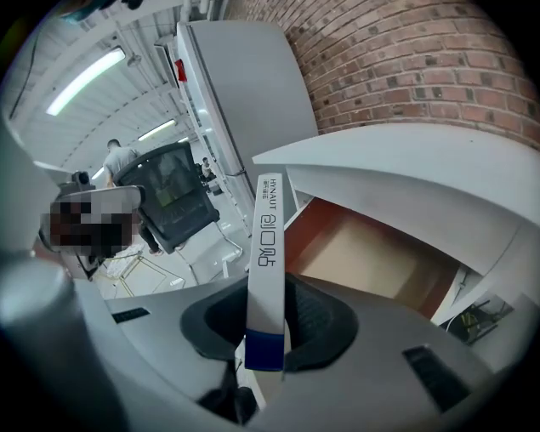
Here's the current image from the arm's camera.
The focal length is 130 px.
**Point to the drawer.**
372,252

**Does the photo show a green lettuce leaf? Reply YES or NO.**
NO

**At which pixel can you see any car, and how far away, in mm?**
I don't see the car anywhere in the frame.

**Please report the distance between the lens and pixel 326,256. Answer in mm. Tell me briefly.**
Close to 291 millimetres.

